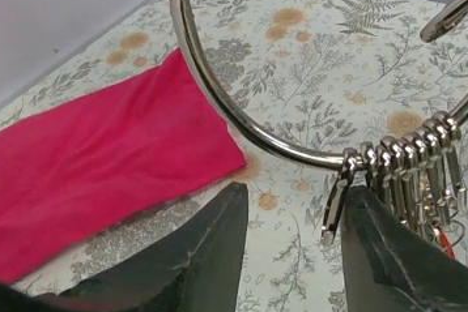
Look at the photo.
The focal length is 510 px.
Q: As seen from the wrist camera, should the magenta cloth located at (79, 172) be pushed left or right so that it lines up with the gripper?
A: right
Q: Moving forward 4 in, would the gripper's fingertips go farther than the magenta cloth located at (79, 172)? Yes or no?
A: no
